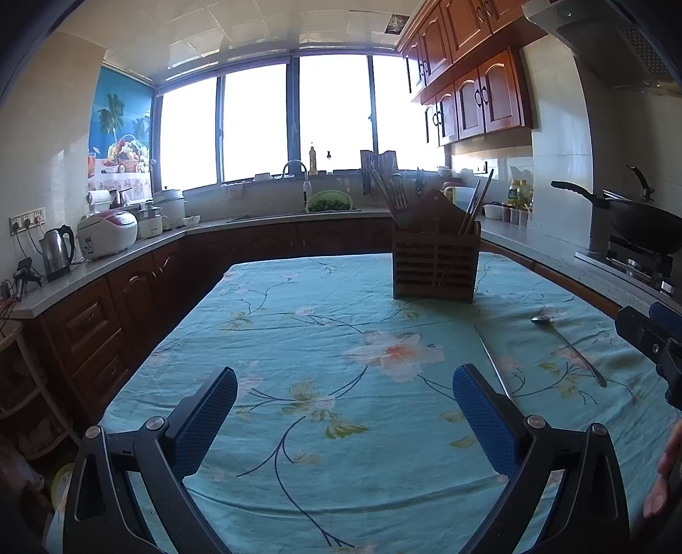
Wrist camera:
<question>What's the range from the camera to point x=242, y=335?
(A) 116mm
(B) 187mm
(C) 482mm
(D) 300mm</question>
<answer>D</answer>
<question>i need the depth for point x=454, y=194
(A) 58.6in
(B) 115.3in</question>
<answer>A</answer>
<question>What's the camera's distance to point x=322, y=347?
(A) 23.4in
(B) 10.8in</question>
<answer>B</answer>
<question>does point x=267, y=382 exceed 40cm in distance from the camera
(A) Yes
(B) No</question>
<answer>B</answer>
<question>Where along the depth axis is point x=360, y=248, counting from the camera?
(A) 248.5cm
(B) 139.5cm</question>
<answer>B</answer>
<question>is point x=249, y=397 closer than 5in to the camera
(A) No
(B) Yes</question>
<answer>A</answer>
